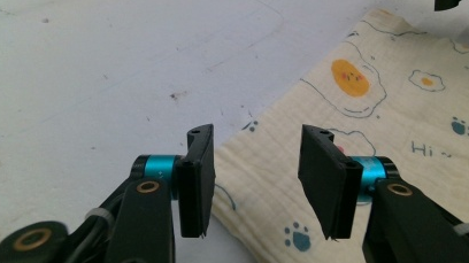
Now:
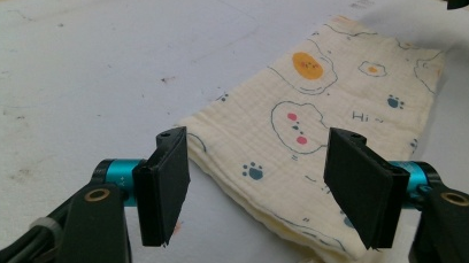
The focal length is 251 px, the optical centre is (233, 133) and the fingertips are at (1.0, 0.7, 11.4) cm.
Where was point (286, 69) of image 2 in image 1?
[325, 83]
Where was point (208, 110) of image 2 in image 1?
[233, 145]
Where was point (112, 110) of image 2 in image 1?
[109, 141]
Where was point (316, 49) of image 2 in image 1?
[357, 55]
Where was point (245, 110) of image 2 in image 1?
[280, 144]
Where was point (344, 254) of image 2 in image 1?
out of view
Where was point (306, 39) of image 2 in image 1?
[344, 41]
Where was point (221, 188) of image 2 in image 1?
[255, 260]
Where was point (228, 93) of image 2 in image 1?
[257, 120]
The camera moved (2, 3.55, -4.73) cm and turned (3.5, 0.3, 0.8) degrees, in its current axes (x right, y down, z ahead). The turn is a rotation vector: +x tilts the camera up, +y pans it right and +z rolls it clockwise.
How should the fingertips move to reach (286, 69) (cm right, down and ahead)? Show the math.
Same point in image 1: (325, 83)
Lens distortion: small
With the camera's turn undone = (325, 83) rotated by (-3.5, -0.3, -0.8) degrees = (322, 98)
Disparity in x = 322 - 286 = 36 px
Pixels from centre = 322 - 233 = 89 px
Depth = (focal length * move right - pixels from centre * move ahead) / disparity = (251 * 2 - 89 * (-4.73)) / 36 = (502 - (-420.97)) / 36 = 922.97 / 36 = 25.6 cm
Right of the camera = (x - centre x) * depth / focal length = (286 - 233) * 25.6 / 251 = 5.4 cm
Down from the camera = (y - centre y) * depth / focal length = (69 - 133) * 25.6 / 251 = -6.5 cm
From the fingertips = (right, down, depth) - fingertips = (5.4, -6.5, 25.6) - (1.0, 0.7, 11.4) = (4.4, -7.2, 14.2) cm
If I closed now, would that point be between the fingertips? no
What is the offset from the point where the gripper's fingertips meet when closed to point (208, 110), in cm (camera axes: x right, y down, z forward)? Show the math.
Same point in image 1: (233, 145)
Lens distortion: small
With the camera's turn undone = (233, 145) rotated by (-3.5, -0.3, -0.8) degrees = (232, 160)
Disparity in y = 160 - 110 = 50 px
Pixels from centre = 160 - 133 = 27 px
Depth = (focal length * move down - pixels from centre * move ahead) / disparity = (251 * 3.55 - 27 * (-4.73)) / 50 = (891.05 - (-127.71)) / 50 = 1018.76 / 50 = 20.4 cm
Right of the camera = (x - centre x) * depth / focal length = (208 - 233) * 20.4 / 251 = -2.0 cm
Down from the camera = (y - centre y) * depth / focal length = (110 - 133) * 20.4 / 251 = -1.9 cm
From the fingertips = (right, down, depth) - fingertips = (-2.0, -1.9, 20.4) - (1.0, 0.7, 11.4) = (-3.0, -2.6, 9.0) cm
If I closed now, would that point be between the fingertips? no
